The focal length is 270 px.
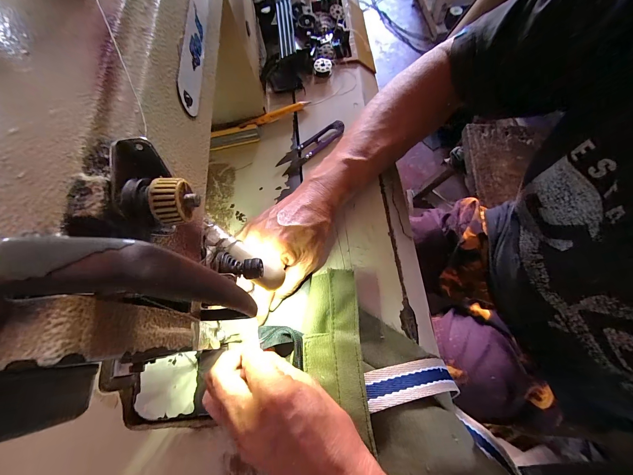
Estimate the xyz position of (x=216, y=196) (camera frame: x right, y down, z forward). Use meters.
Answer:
(-0.120, -0.050, 0.322)

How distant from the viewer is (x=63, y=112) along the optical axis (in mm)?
85

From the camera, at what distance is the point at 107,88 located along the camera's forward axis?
0.09 metres

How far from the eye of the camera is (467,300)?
1.418 ft

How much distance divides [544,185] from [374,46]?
165.1 centimetres

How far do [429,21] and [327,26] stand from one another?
1.50m

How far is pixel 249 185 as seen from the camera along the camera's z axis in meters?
0.33

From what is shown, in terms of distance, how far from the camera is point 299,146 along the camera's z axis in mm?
337

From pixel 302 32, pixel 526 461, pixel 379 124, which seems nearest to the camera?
pixel 379 124

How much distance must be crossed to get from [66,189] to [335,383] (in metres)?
0.22

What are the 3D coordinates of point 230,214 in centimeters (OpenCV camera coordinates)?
(-10.1, -2.7, 31.4)

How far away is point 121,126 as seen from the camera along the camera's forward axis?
93 mm

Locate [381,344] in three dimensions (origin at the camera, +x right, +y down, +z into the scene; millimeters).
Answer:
(62, 102, 255)

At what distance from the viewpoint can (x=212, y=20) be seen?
0.585 feet

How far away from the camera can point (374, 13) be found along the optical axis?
5.478 feet

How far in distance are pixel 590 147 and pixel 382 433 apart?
0.975 ft

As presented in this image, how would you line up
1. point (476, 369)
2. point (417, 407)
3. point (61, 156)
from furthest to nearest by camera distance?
1. point (476, 369)
2. point (417, 407)
3. point (61, 156)

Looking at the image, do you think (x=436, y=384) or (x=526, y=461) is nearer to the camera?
(x=436, y=384)

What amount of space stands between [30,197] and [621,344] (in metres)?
0.37

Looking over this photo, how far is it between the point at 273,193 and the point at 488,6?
1.46 metres

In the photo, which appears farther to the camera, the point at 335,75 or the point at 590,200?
the point at 335,75

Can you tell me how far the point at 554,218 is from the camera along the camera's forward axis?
0.27 metres
